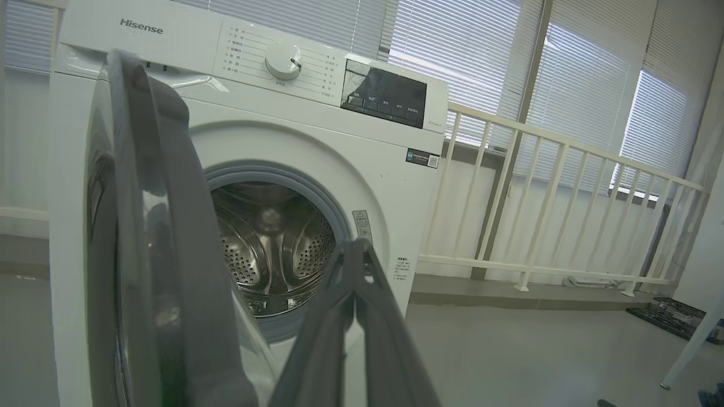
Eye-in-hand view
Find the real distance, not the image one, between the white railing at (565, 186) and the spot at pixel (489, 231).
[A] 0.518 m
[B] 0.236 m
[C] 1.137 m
[A] 0.518 m
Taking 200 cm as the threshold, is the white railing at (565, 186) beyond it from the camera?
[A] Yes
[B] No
[B] No
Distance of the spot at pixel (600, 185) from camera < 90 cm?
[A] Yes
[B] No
[B] No
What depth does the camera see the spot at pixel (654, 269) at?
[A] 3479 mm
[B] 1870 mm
[B] 1870 mm
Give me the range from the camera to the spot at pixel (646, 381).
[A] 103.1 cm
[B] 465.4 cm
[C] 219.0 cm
[A] 103.1 cm
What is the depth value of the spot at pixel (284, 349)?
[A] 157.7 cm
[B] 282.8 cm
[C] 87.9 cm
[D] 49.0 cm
[D] 49.0 cm
